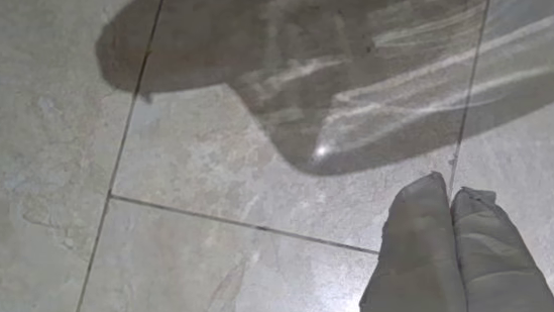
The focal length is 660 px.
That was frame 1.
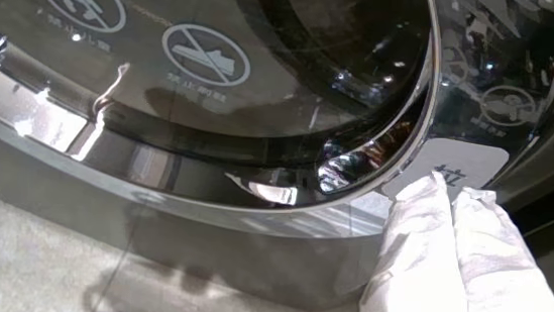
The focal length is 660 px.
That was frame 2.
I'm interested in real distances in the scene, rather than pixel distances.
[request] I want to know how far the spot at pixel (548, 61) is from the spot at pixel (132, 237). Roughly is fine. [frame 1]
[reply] 0.47 m
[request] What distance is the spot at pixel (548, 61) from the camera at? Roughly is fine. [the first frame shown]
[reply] 0.67 m
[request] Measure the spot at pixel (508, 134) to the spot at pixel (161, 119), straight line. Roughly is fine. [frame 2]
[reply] 0.28 m
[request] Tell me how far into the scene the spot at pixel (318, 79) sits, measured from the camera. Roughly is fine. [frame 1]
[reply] 0.71 m
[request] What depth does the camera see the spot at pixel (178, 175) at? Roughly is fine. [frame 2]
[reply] 0.54 m
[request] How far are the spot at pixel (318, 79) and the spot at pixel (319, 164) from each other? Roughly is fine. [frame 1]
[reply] 0.09 m
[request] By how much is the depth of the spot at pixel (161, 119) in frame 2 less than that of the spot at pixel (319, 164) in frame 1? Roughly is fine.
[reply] 0.16 m
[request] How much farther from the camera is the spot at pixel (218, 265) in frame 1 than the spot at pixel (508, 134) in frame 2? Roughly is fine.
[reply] 0.33 m
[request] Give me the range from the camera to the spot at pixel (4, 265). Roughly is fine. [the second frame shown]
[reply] 0.89 m
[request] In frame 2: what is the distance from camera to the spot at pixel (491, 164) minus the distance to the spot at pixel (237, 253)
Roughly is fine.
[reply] -0.45 m
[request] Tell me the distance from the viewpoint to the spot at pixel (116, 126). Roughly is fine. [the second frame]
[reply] 0.53 m
